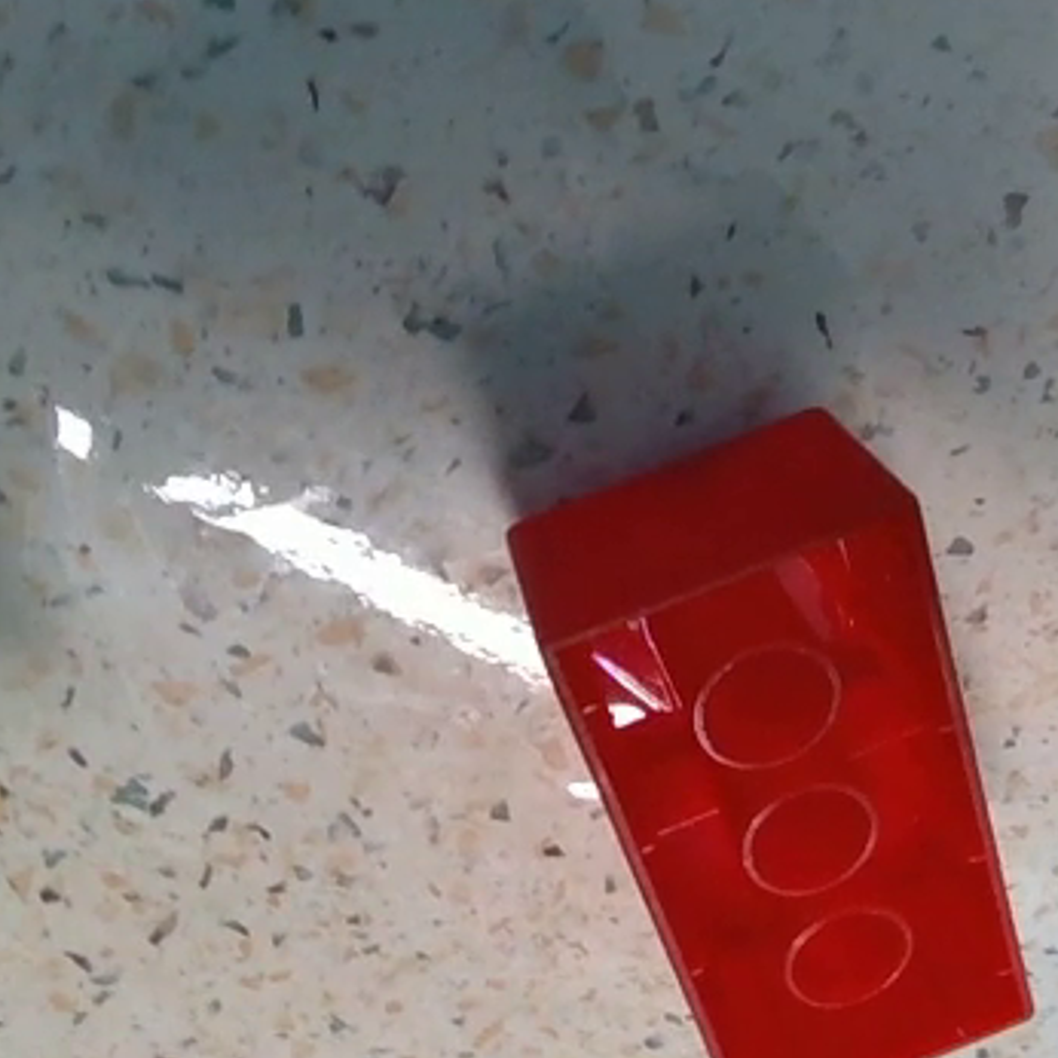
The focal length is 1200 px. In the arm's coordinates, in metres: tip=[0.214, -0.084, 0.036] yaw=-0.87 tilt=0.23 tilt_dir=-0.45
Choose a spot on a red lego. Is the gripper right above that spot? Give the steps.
Red lego: at (781, 769)
Where the gripper would land: (496, 644)
Offset right in the picture ≈ 0.021 m
Offset up in the picture ≈ -0.001 m
Picture right, in the arm's axes = (cos(yaw), sin(yaw)) = (cos(-0.87), sin(-0.87)) = (0.645, -0.764)
Picture up, in the arm's axes = (-sin(yaw), cos(yaw)) = (0.764, 0.645)
Move = offset right × picture right + offset up × picture up = 0.021 × (0.645, -0.764) + (-0.001) × (0.764, 0.645) = (0.013, -0.017) m
New position = tip + move = (0.214, -0.084) + (0.013, -0.017) = (0.227, -0.101) m
Distance to move = √(0.013² + (-0.017)²) = 0.021 m
Lined up (within 0.02 m)? 0.021 ≥ 0.02, so no
